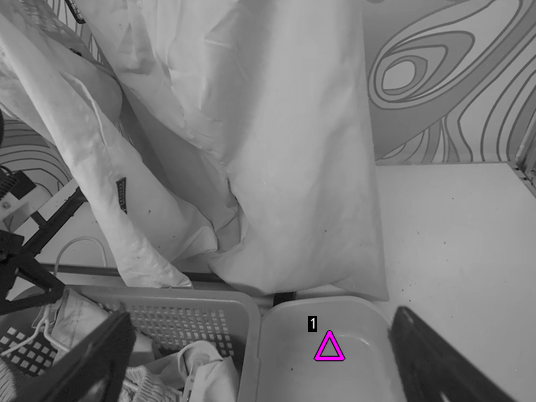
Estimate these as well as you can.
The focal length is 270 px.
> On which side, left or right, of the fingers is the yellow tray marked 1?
right
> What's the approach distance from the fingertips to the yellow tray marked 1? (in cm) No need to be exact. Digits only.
16
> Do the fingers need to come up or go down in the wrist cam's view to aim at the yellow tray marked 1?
down
